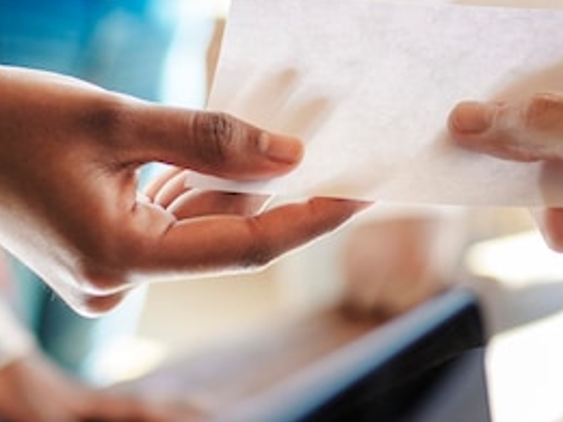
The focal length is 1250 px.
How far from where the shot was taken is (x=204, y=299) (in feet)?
10.1

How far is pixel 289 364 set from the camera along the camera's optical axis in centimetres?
108

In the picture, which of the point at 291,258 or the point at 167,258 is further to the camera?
the point at 291,258

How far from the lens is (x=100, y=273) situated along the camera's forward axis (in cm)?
58

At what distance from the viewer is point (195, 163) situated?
0.56m

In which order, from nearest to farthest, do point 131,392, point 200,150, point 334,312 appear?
point 200,150 → point 131,392 → point 334,312

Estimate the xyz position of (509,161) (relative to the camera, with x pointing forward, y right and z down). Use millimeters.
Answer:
(587, 109, -24)

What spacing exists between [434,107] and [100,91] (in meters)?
0.15

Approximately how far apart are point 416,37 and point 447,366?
32 cm

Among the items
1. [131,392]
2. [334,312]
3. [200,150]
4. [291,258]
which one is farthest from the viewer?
[291,258]

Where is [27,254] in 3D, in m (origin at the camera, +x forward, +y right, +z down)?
(0.61, -0.12, 0.02)

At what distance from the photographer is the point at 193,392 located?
1012 millimetres

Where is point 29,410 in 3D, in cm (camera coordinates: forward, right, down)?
(92, -18, 14)

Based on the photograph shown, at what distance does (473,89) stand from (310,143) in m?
0.08

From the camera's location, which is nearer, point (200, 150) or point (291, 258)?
point (200, 150)

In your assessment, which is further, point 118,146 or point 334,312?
point 334,312

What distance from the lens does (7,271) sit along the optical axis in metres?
1.20

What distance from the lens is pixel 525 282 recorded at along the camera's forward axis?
131cm

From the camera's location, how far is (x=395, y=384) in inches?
31.1

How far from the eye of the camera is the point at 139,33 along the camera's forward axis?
4.24 feet

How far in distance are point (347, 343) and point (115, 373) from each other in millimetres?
1506

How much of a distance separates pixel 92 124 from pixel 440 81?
0.16m

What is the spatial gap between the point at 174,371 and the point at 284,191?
51cm
